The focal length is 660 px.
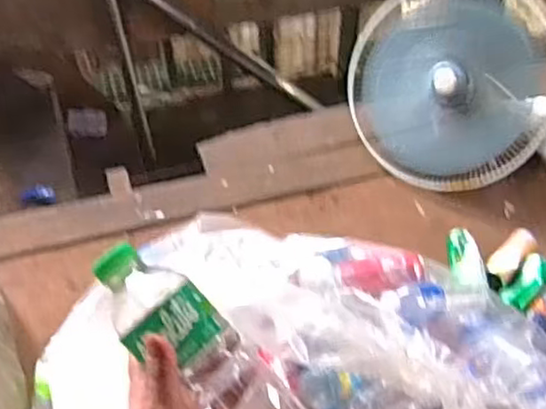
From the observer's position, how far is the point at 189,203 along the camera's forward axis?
1417mm

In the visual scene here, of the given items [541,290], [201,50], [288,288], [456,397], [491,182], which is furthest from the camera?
[201,50]

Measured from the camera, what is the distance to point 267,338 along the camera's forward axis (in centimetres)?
87.8

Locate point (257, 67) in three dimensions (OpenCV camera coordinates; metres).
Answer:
(-0.056, -0.526, 2.620)

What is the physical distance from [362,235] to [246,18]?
4.359 ft

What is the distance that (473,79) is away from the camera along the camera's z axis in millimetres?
1389

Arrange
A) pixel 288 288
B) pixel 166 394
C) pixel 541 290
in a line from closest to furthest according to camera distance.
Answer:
pixel 166 394, pixel 288 288, pixel 541 290

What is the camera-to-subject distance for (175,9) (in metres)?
2.34

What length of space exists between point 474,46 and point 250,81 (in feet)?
4.43

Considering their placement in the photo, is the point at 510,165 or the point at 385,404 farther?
the point at 510,165

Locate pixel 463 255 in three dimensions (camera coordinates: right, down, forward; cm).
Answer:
(37.7, 10.1, 128.8)

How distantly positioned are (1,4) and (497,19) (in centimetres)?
159.1

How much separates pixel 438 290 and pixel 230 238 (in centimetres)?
34.5

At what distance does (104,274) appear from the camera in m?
0.45

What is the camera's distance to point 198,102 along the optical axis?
2.81 metres

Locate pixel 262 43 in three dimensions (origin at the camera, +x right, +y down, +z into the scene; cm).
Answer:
(-3.7, -66.1, 280.8)

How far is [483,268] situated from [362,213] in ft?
0.93

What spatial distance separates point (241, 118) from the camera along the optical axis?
2802mm

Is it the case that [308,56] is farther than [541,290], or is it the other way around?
[308,56]

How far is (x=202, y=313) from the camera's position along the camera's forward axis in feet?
1.44

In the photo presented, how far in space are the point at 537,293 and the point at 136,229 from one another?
80.7 cm

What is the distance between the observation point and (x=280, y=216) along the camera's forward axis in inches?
55.16

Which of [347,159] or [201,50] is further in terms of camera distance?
[201,50]
